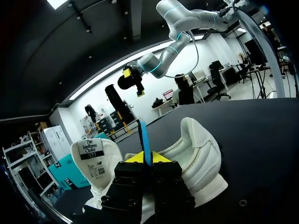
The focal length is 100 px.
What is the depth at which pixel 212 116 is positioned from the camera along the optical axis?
33.9 centimetres

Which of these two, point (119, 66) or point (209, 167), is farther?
point (119, 66)

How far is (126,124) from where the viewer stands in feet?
8.30

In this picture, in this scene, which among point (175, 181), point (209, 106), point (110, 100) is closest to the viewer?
point (175, 181)

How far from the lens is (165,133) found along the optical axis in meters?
0.47

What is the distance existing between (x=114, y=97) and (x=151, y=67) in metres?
1.88

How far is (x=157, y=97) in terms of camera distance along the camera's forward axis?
316.8 cm

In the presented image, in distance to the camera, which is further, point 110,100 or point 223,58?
point 223,58

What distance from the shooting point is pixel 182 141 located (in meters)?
0.14

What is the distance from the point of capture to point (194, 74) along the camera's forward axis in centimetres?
316.0

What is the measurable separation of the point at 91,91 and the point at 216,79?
409.7cm

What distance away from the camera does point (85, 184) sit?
10.74 inches

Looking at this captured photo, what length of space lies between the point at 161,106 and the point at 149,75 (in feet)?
3.77

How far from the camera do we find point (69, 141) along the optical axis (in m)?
2.40

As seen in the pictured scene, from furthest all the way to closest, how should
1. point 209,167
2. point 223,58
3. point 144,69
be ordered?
point 223,58 > point 144,69 > point 209,167

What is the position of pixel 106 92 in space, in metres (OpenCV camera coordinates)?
(-1.019, -0.539, 2.184)

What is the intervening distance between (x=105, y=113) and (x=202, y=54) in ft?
15.05

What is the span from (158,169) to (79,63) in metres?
3.75

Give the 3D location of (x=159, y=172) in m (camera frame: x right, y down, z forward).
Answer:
(0.009, 0.047, 0.071)

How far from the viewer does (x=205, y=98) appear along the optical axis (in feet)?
10.76

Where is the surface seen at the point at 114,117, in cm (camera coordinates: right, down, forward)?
(-97.7, 9.6, 273.2)

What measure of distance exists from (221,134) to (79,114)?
3973mm

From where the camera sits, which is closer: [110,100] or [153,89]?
[110,100]
